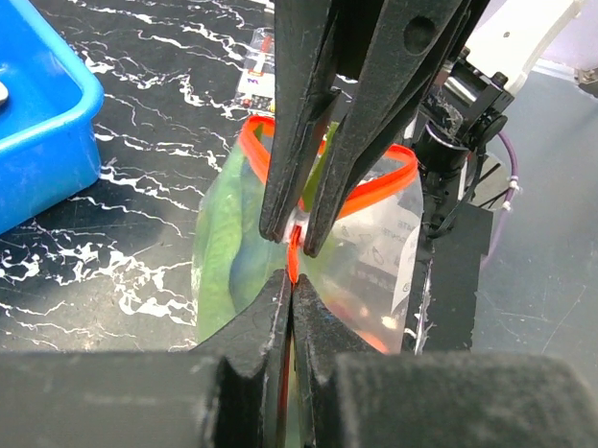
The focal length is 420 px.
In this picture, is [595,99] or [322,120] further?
[595,99]

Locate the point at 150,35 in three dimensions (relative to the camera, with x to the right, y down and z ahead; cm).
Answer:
(-22.2, -28.2, 61.6)

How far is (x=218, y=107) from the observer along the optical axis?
0.553 meters

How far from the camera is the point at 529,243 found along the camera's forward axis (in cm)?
48.9

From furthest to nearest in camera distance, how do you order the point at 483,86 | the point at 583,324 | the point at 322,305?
the point at 583,324 → the point at 483,86 → the point at 322,305

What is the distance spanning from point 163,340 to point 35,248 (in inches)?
6.76

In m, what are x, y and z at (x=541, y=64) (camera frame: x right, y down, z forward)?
(0.384, -0.252, 0.654)

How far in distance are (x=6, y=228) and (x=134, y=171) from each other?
0.144 metres

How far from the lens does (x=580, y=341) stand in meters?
0.434

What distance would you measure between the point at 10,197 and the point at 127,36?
330mm

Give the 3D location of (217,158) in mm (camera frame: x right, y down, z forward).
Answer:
(-100, -80, 510)

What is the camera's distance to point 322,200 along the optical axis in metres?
0.136

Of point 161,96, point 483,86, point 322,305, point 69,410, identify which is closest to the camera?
point 69,410

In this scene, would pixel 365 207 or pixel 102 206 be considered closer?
pixel 365 207

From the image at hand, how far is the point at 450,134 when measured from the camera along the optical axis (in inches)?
16.93

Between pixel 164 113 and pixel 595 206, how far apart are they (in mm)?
568

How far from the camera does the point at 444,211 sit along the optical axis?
1.613 feet

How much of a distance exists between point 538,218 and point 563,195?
60 mm

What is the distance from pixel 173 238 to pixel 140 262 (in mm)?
42

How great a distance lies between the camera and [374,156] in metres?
0.147

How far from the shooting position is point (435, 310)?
1.419ft

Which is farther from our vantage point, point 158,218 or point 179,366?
point 158,218

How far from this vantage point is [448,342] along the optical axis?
0.416m
